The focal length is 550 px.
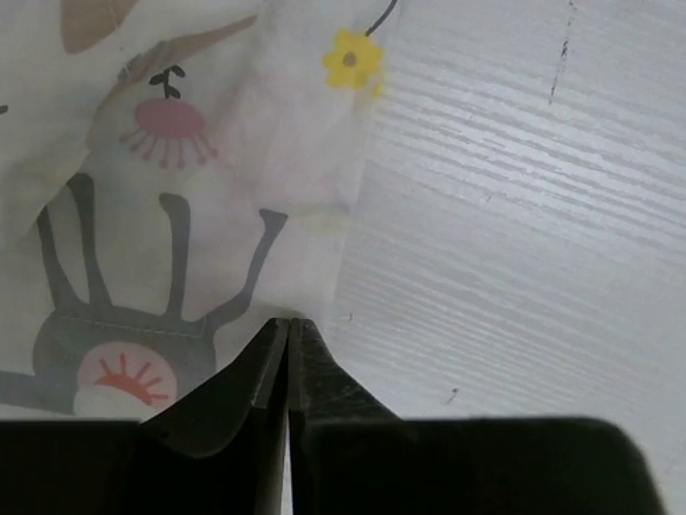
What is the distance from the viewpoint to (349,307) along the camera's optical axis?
0.149 meters

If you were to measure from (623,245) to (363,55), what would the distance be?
0.283ft

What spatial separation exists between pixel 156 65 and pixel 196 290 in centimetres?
5.7

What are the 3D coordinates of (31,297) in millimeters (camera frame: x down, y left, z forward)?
(11, 84, 142)

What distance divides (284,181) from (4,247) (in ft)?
0.249

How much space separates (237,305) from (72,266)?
0.045m

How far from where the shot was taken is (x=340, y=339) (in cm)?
15.0

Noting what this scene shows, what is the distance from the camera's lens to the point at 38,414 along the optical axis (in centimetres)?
15.1

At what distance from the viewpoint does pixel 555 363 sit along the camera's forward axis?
0.514ft

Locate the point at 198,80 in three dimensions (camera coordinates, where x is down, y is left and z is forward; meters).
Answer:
(-0.043, 0.035, 0.131)

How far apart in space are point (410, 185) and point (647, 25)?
0.070 m

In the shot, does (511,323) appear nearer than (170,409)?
No

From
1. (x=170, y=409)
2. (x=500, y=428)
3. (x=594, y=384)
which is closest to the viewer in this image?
(x=500, y=428)

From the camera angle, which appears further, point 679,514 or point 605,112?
point 679,514

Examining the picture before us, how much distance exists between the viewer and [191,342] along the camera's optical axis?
148 millimetres

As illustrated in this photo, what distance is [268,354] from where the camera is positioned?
0.359ft

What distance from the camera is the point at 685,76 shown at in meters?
0.144

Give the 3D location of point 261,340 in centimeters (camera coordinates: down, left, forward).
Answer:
(1.8, 1.8, 11.9)

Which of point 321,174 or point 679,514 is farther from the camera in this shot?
point 679,514

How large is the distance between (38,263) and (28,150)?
0.098 ft

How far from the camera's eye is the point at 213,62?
130 mm

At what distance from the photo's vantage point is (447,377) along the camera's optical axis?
0.155m

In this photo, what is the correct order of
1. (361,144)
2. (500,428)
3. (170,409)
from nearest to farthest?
(500,428)
(170,409)
(361,144)
